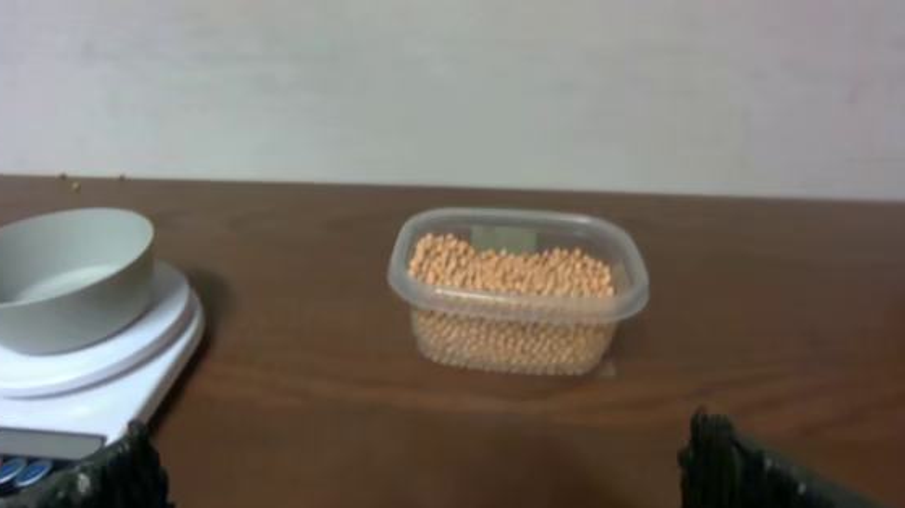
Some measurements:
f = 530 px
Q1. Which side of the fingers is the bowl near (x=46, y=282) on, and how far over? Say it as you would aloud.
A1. two hundred fifty-nine millimetres to the left

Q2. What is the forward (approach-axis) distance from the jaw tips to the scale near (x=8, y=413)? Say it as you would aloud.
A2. one hundred sixty-five millimetres

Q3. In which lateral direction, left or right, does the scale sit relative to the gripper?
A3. left

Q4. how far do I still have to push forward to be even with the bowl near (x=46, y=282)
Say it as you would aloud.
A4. two hundred sixty millimetres

